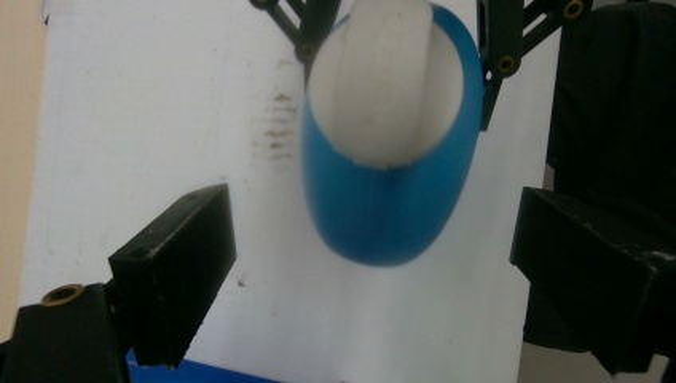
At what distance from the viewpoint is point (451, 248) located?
30.4cm

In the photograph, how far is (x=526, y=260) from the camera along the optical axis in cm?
9.4

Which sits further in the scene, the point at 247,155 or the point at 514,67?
the point at 247,155

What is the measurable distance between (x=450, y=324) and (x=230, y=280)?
20.7 cm

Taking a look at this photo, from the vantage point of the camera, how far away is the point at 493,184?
0.984ft

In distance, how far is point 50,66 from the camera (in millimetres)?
363

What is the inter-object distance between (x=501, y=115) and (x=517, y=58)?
0.662 feet

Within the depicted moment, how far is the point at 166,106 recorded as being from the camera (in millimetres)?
344

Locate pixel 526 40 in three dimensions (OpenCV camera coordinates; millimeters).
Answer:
(64, -51, 117)

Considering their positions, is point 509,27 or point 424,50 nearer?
point 424,50

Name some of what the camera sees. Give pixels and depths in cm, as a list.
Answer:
- bottle (391, 192): 9.2 cm

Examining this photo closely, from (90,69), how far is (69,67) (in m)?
0.025

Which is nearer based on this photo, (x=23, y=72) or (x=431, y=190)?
(x=431, y=190)

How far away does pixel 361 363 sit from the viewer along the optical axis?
0.314 m

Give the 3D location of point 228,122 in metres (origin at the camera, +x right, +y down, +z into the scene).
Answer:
(-0.106, -0.067, 0.334)

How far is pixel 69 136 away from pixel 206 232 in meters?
0.375

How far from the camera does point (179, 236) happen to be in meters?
0.075

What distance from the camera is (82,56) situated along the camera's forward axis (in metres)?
0.358
